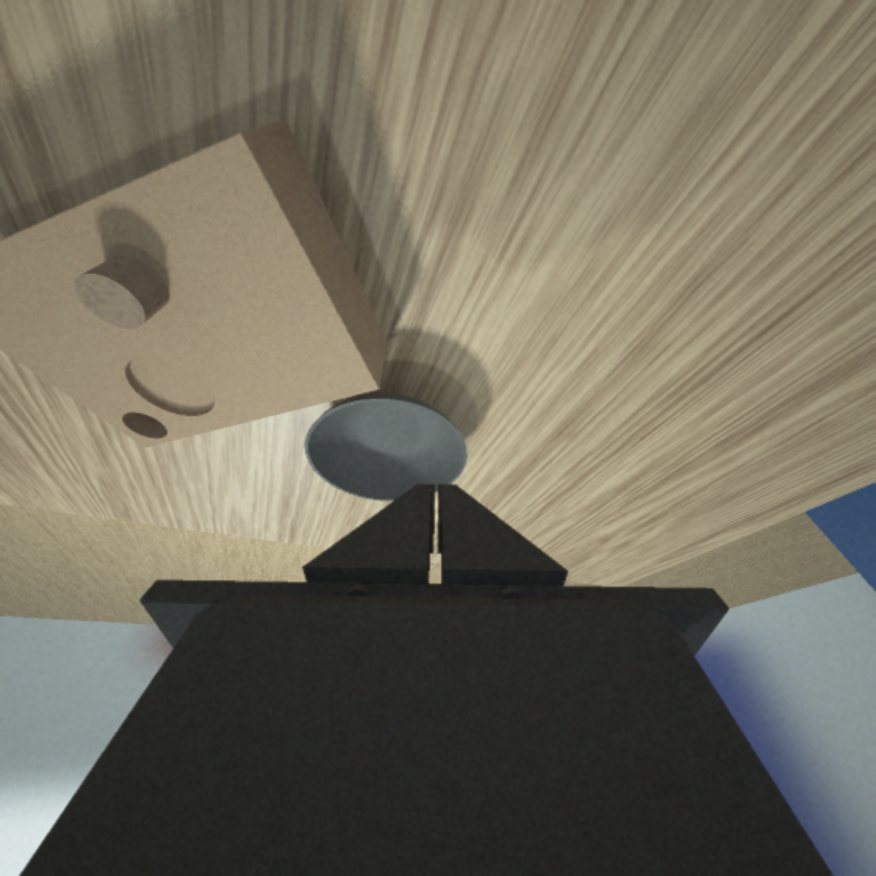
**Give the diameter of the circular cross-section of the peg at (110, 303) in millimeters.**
25

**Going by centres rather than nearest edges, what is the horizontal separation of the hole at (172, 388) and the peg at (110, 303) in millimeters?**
68

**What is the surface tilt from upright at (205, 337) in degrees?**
90

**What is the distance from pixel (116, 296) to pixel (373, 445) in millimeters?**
213

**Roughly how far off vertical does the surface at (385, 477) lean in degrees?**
40

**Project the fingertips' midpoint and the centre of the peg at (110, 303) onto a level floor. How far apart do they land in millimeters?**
148

